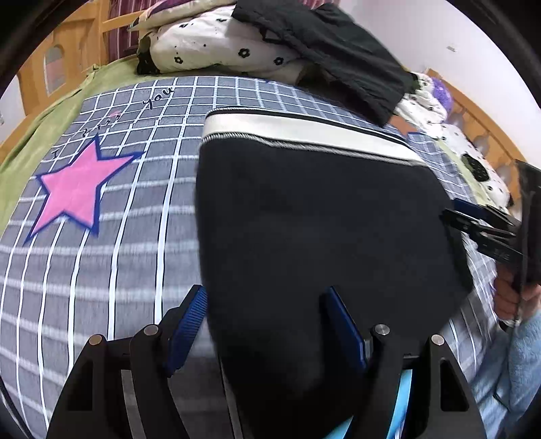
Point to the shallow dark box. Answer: not visible
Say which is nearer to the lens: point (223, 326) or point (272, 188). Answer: point (223, 326)
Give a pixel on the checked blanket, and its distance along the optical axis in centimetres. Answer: (135, 236), 15.3 centimeters
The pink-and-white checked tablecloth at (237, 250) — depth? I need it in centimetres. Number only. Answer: no pink-and-white checked tablecloth in this image
